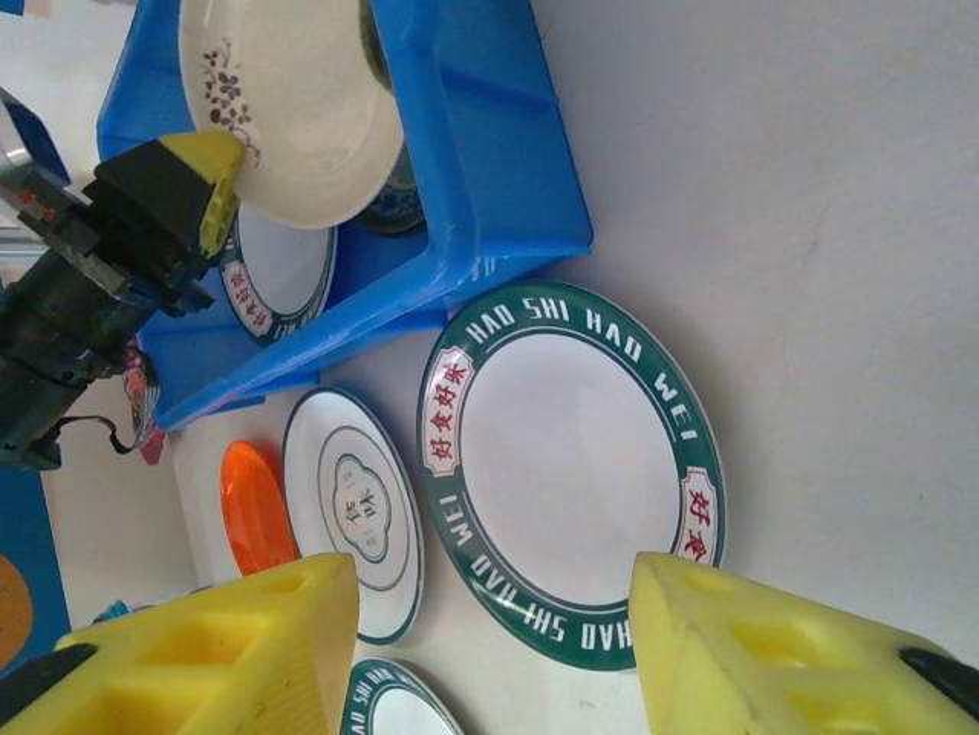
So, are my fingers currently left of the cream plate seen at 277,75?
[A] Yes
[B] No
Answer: B
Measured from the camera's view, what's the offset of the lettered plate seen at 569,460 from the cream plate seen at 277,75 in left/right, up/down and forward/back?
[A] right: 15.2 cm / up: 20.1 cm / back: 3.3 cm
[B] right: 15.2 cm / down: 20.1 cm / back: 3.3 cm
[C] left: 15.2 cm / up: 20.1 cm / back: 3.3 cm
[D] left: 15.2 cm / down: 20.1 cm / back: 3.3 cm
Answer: B
